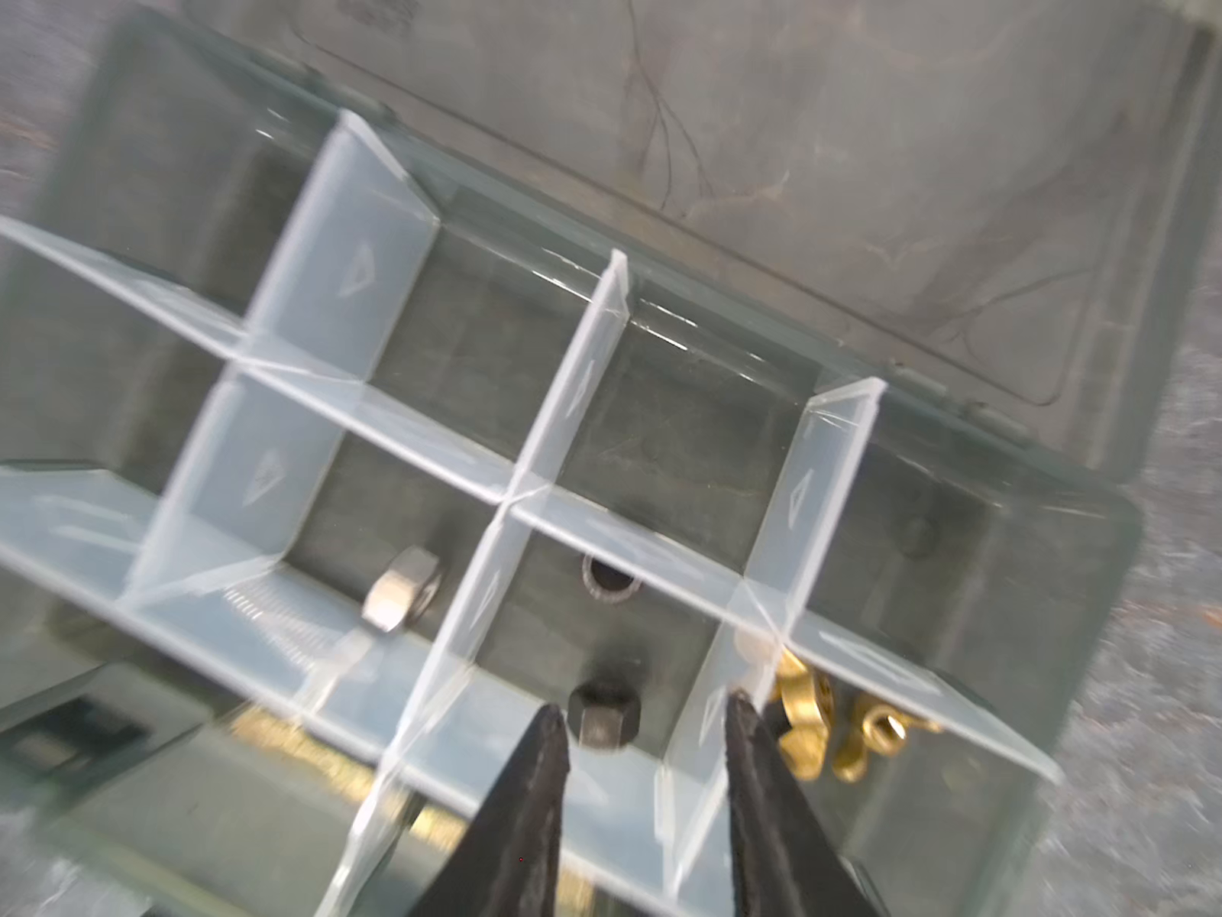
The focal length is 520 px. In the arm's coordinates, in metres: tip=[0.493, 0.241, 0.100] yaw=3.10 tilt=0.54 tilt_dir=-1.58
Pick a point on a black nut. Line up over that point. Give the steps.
Black nut: pixel (603, 714)
Going straight down, the gripper lands at: (649, 628)
Offset right in the picture: about -0.013 m
Offset up in the picture: about -0.020 m
Picture right, in the arm's axes = (cos(yaw), sin(yaw)) = (cos(3.10), sin(3.10)) = (-0.999, 0.042)
Picture up, in the arm's axes = (-sin(yaw), cos(yaw)) = (-0.042, -0.999)
Move = offset right * picture right + offset up * picture up = -0.013 * (-0.999, 0.042) + (-0.020) * (-0.042, -0.999) = (0.014, 0.019) m
Target = tip + move = (0.493, 0.241) + (0.014, 0.019) = (0.507, 0.260) m
Length of the move = sqrt(0.014^2 + 0.019^2) = 0.024 m
Lined up before the move (within 0.02 m)? 0.024 >= 0.02, so no
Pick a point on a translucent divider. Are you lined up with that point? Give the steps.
Translucent divider: pixel (809, 491)
Going straight down, the gripper lands at: (649, 628)
Offset right in the picture: about 0.042 m
Offset up in the picture: about 0.044 m
Picture right, in the arm's axes = (cos(yaw), sin(yaw)) = (cos(3.10), sin(3.10)) = (-0.999, 0.042)
Picture up, in the arm's axes = (-sin(yaw), cos(yaw)) = (-0.042, -0.999)
Move = offset right * picture right + offset up * picture up = 0.042 * (-0.999, 0.042) + 0.044 * (-0.042, -0.999) = (-0.044, -0.042) m
Target = tip + move = (0.493, 0.241) + (-0.044, -0.042) = (0.449, 0.199) m
Length of the move = sqrt((-0.044)^2 + (-0.042)^2) = 0.061 m
Lined up (within 0.02 m)? 0.061 >= 0.02, so no
